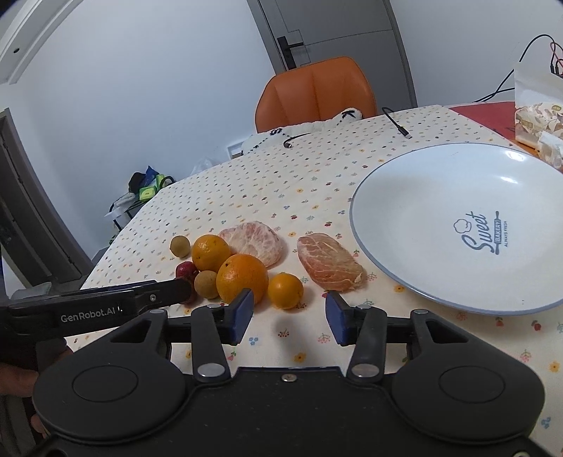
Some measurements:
**Question:** The white plate at (415, 197) is how far from the kumquat at (285, 290)? Reply in plain English.
**Answer:** The white plate at (415, 197) lies at a distance from the kumquat at (285, 290) of about 147 millimeters.

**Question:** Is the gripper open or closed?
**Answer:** The gripper is open, with a gap between its two black fingers.

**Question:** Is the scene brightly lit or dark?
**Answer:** The scene is brightly and evenly lit.

**Question:** Please determine whether the white plate at (415, 197) is closer to the camera than the kumquat at (285, 290).
**Answer:** no

**Question:** How much distance separates the camera from the surface at (119, 237)? Reply in plain English.
**Answer:** The surface at (119, 237) appears at a camera distance of 454 millimeters.

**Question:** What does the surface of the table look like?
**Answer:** White with small, colourful speckles

**Question:** Where along the depth axis is the surface at (265, 313), counting from the camera? Reply in plain English.
**Answer:** Relative to the camera, the surface at (265, 313) sits at a depth of 192 millimeters.

